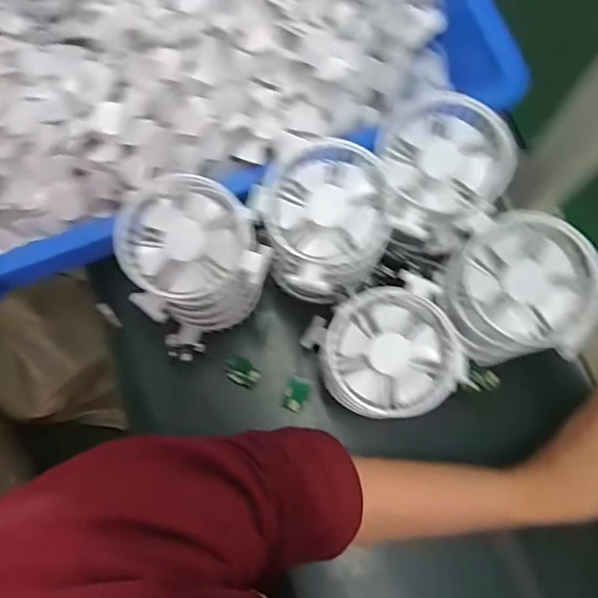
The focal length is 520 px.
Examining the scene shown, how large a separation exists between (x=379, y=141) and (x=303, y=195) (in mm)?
69

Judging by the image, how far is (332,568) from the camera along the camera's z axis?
436 millimetres

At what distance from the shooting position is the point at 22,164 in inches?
16.85

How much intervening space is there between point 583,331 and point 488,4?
29.8cm

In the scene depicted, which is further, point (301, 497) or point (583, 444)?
point (583, 444)

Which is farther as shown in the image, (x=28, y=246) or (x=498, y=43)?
(x=498, y=43)

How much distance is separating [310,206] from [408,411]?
16.7 centimetres

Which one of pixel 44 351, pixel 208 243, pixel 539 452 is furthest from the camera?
pixel 44 351

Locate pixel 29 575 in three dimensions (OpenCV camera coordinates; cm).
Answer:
(-8.4, 8.6, 14.7)

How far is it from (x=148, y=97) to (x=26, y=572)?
1.298 feet

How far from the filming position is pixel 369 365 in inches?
15.37

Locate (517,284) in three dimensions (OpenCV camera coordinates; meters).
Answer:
(0.153, -0.008, 0.390)

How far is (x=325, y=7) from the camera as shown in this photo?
47.7 cm

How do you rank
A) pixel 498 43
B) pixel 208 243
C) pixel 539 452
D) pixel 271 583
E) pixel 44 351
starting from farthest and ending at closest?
pixel 44 351 → pixel 498 43 → pixel 539 452 → pixel 208 243 → pixel 271 583

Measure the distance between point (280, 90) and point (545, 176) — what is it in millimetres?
232

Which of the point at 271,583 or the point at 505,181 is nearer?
the point at 271,583

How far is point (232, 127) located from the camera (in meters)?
0.445

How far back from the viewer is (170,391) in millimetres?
459

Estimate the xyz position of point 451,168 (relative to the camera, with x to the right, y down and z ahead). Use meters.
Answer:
(0.110, -0.094, 0.409)

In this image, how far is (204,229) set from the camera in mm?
386

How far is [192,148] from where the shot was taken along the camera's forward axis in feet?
1.471

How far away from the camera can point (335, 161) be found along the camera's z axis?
0.403m

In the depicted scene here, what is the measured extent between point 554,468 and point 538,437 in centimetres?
2.7
